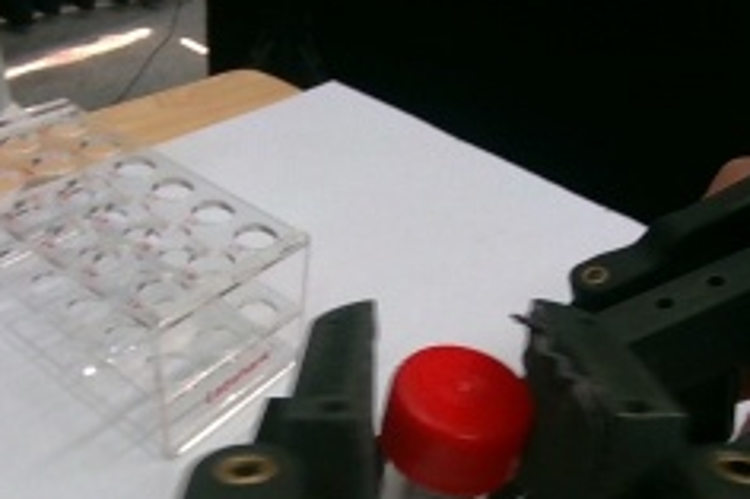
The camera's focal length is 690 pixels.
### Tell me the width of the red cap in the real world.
roughly 1.9 cm

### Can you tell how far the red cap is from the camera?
roughly 9.2 cm

